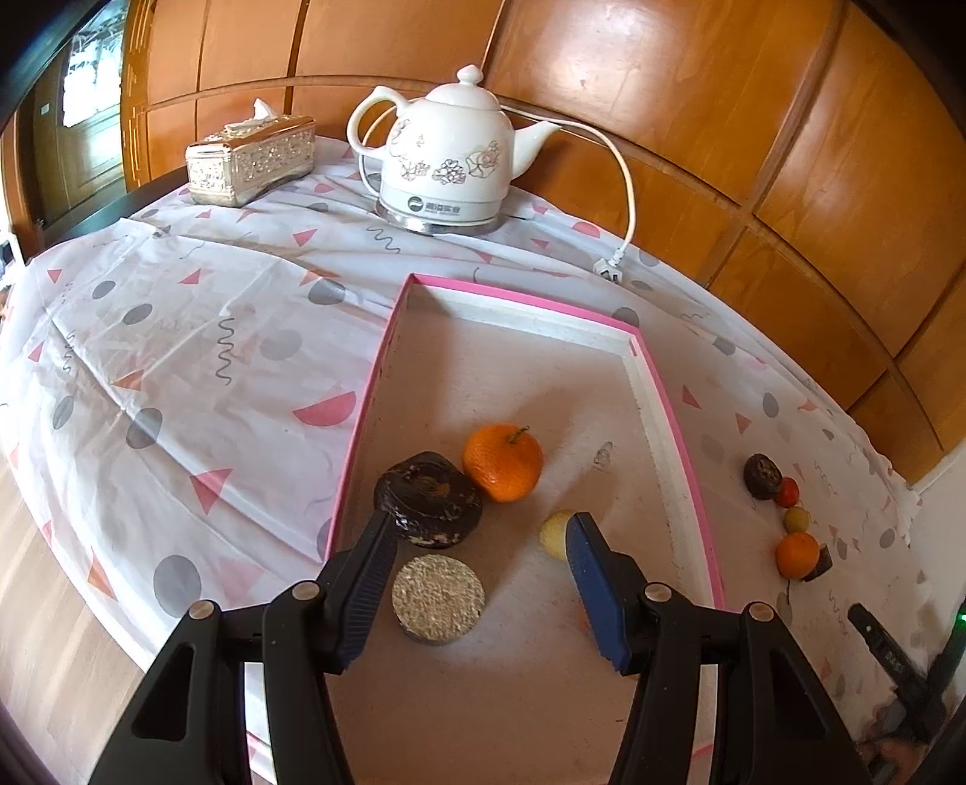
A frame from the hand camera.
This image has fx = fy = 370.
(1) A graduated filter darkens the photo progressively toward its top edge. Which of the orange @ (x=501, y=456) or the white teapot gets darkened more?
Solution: The white teapot
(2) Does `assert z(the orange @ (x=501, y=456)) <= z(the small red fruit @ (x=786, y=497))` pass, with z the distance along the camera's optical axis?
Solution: Yes
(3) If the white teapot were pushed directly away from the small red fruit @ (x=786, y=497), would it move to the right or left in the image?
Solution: Left
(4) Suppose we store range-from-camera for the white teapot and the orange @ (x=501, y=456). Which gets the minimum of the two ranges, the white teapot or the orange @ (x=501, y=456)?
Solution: The orange
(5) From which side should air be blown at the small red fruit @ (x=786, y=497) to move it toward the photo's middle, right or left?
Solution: Right
